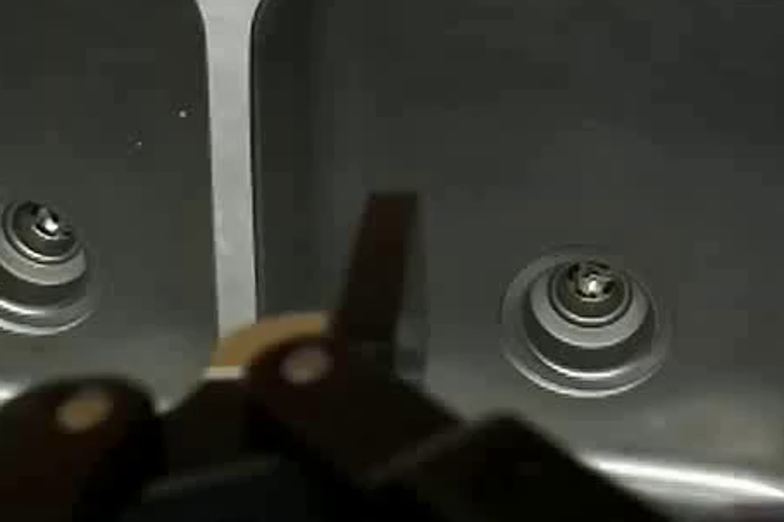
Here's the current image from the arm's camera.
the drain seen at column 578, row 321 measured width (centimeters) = 10.4
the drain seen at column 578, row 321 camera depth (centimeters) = 79.7
